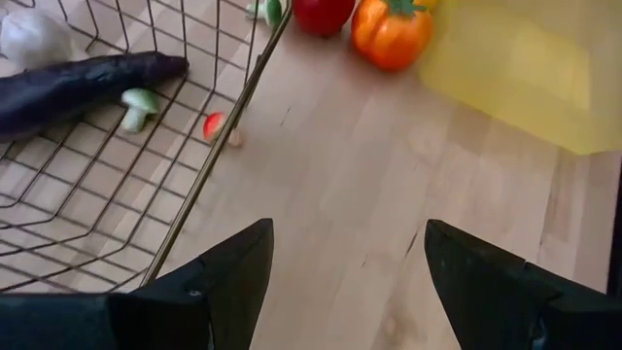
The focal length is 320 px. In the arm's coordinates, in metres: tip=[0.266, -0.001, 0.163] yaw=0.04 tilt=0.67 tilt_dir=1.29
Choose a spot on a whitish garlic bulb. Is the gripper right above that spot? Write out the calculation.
Whitish garlic bulb: pixel (37, 44)
Where the gripper would land: (277, 256)
Gap right in the picture ≈ -0.192 m
Gap up in the picture ≈ 0.152 m
Picture right, in the arm's axes = (cos(yaw), sin(yaw)) = (cos(0.04), sin(0.04)) = (0.999, 0.040)
Picture up, in the arm's axes = (-sin(yaw), cos(yaw)) = (-0.040, 0.999)
Move = gap right * picture right + gap up * picture up = -0.192 * (0.999, 0.040) + 0.152 * (-0.040, 0.999) = (-0.198, 0.144) m
New position = tip + move = (0.266, -0.001) + (-0.198, 0.144) = (0.068, 0.143) m
Length of the move = sqrt((-0.198)^2 + 0.144^2) = 0.245 m
Lined up (within 0.02 m)? 0.245 >= 0.02, so no
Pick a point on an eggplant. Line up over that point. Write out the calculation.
Eggplant: pixel (52, 92)
Where the gripper would land: (277, 256)
Gap right in the picture ≈ -0.174 m
Gap up in the picture ≈ 0.113 m
Picture right, in the arm's axes = (cos(yaw), sin(yaw)) = (cos(0.04), sin(0.04)) = (0.999, 0.040)
Picture up, in the arm's axes = (-sin(yaw), cos(yaw)) = (-0.040, 0.999)
Move = gap right * picture right + gap up * picture up = -0.174 * (0.999, 0.040) + 0.113 * (-0.040, 0.999) = (-0.178, 0.106) m
New position = tip + move = (0.266, -0.001) + (-0.178, 0.106) = (0.088, 0.105) m
Length of the move = sqrt((-0.178)^2 + 0.106^2) = 0.207 m
Lined up before moving (within 0.02 m)? 0.207 >= 0.02, so no
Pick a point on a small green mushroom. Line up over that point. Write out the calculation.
Small green mushroom: pixel (139, 98)
Where the gripper would land: (277, 256)
Gap right in the picture ≈ -0.122 m
Gap up in the picture ≈ 0.126 m
Picture right, in the arm's axes = (cos(yaw), sin(yaw)) = (cos(0.04), sin(0.04)) = (0.999, 0.040)
Picture up, in the arm's axes = (-sin(yaw), cos(yaw)) = (-0.040, 0.999)
Move = gap right * picture right + gap up * picture up = -0.122 * (0.999, 0.040) + 0.126 * (-0.040, 0.999) = (-0.127, 0.121) m
New position = tip + move = (0.266, -0.001) + (-0.127, 0.121) = (0.139, 0.120) m
Length of the move = sqrt((-0.127)^2 + 0.121^2) = 0.175 m
Lined up before moving (within 0.02 m)? 0.175 >= 0.02, so no
